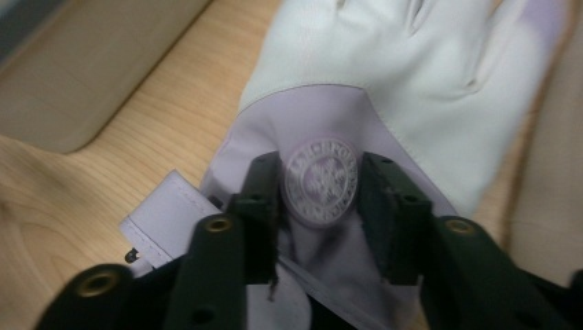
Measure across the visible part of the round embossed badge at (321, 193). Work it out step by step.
Physical size ≈ 3.0 cm
Opposite edges: (321, 140), (321, 224)
Size in the image = 224 - 140 = 84 px
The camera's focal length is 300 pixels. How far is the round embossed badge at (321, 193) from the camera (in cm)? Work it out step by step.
Depth = focal length × physical size / size in the image = 300 × 3.0 / 84 = 10.7 cm
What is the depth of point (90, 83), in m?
0.192
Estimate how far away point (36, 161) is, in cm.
21.7
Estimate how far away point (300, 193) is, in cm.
9.9
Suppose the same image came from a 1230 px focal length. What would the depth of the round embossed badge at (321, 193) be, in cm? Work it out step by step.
Depth = focal length × physical size / size in the image = 1230 × 3.0 / 84 = 43.9 cm
